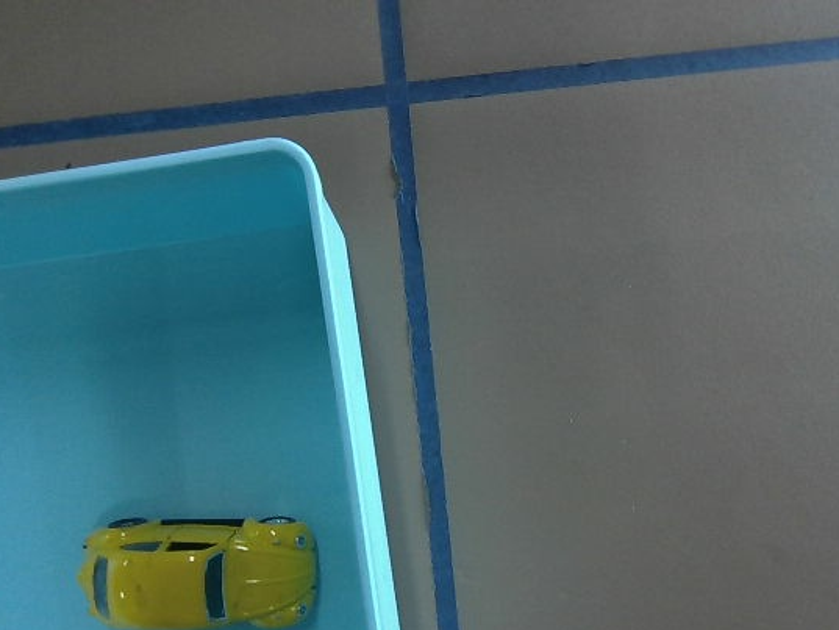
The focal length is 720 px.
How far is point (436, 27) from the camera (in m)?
0.337
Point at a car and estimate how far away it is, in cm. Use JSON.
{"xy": [166, 574], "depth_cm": 31.3}
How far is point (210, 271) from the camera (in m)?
0.342
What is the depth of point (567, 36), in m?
0.336
